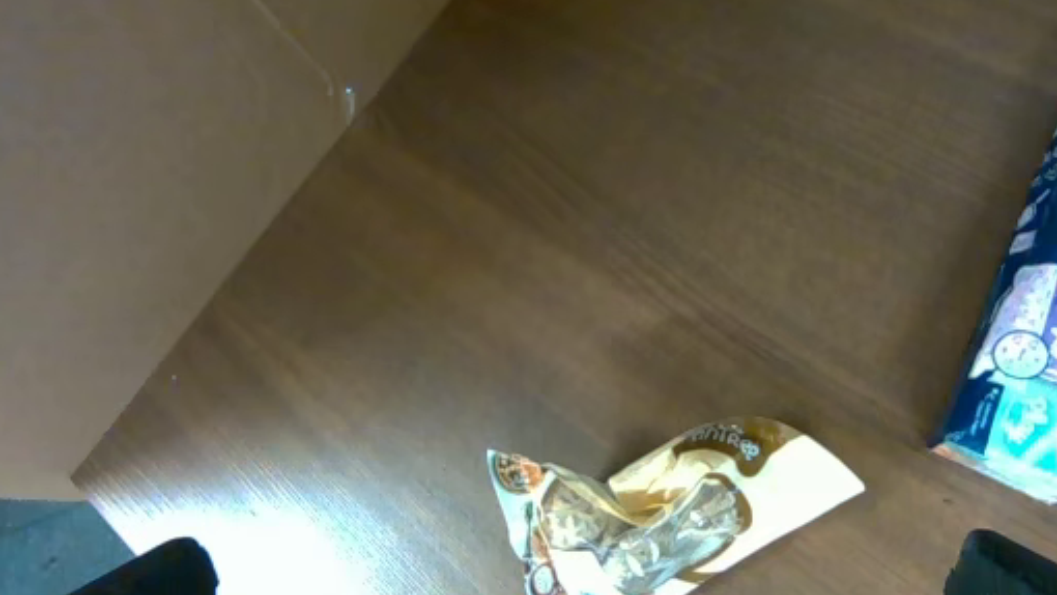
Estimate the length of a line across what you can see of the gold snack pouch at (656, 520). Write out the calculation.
Actual span ~ 19.6 cm
Endpoints: (522, 561), (842, 465)
Span in pixels = sqrt((842 - 522)**2 + (561 - 465)**2) = 334 px
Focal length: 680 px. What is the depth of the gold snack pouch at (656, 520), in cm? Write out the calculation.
Depth = focal length * actual span / span in pixels = 680 * 19.6 / 334 = 39.9 cm
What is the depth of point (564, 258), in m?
0.503
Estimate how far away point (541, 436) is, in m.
0.468
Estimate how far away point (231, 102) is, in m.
0.491
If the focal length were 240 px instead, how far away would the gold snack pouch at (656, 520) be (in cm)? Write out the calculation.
Depth = focal length * actual span / span in pixels = 240 * 19.6 / 334 = 14.1 cm
